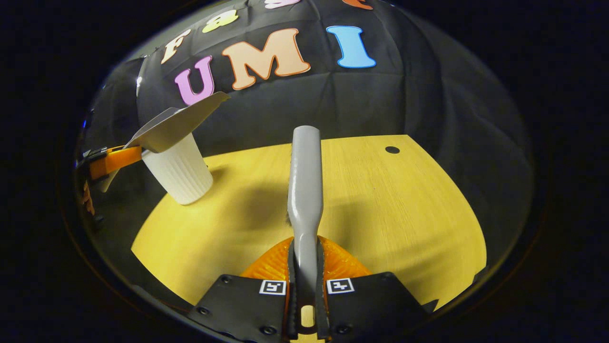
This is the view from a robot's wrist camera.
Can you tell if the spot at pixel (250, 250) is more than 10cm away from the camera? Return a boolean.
True
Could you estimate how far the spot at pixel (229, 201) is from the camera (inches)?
14.2
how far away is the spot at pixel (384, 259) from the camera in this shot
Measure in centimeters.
18.8
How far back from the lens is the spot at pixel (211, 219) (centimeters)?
32.1
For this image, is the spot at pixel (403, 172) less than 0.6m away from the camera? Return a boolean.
True
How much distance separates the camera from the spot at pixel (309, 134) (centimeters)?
14.9
